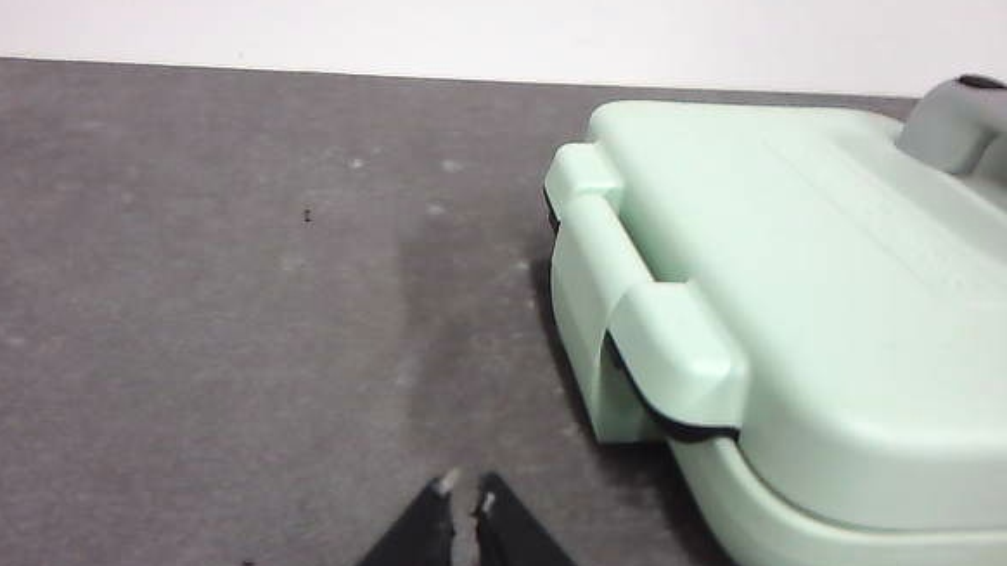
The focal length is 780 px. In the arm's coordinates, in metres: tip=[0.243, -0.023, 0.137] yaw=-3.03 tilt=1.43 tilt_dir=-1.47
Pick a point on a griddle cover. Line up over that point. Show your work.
Griddle cover: at (800, 312)
Going straight down, the gripper lands: below the image
Gap right in the image ≈ 0.100 m
Gap up in the image ≈ 0.112 m
Image right, in the arm's axes = (cos(yaw), sin(yaw)) = (cos(-3.03), sin(-3.03)) = (-0.994, -0.111)
Image up, in the arm's axes = (-sin(yaw), cos(yaw)) = (0.111, -0.994)
Move = gap right × image right + gap up × image up = 0.100 × (-0.994, -0.111) + 0.112 × (0.111, -0.994) = (-0.087, -0.122) m
Goal = tip + move = (0.243, -0.023) + (-0.087, -0.122) = (0.156, -0.145) m
Distance to move = √((-0.087)² + (-0.122)²) = 0.150 m
Lined up already (within 0.02 m)? 0.150 ≥ 0.02, so no
